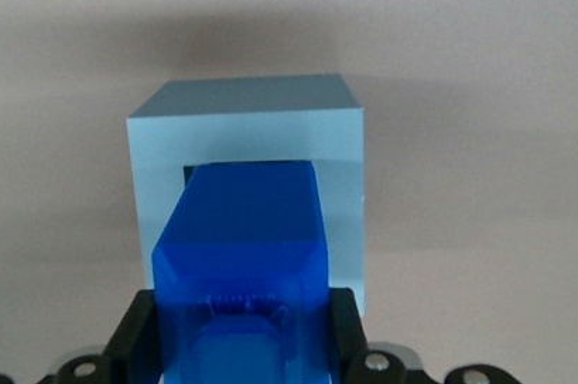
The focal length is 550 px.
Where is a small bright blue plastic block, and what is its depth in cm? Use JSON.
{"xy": [240, 252], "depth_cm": 14.0}
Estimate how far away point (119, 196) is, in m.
0.30
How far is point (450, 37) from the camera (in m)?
0.28
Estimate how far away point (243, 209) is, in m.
0.16
